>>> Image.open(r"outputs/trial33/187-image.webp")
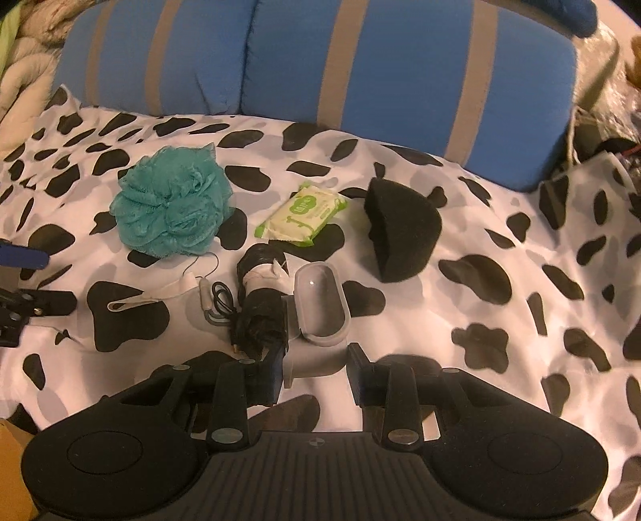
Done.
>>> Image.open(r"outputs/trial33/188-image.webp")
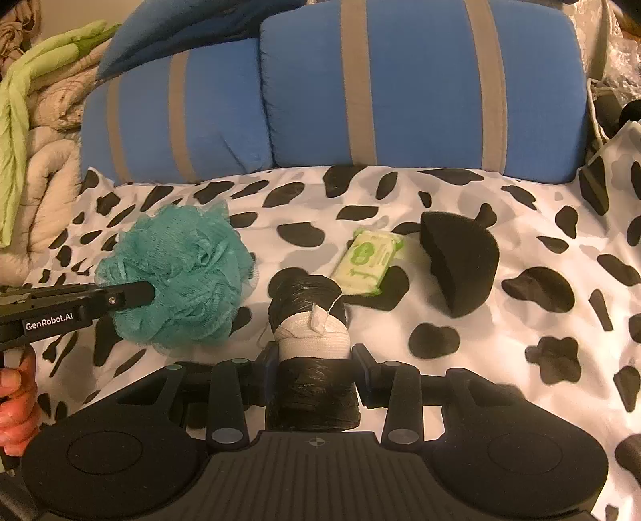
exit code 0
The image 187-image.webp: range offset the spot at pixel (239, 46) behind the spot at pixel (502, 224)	4 in.
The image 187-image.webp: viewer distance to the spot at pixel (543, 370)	9 in.
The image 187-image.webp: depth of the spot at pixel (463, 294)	11 in.
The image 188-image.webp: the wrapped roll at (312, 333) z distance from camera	5 in.
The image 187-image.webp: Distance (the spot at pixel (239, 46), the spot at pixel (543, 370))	27 in.
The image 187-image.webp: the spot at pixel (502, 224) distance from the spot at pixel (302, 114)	15 in.
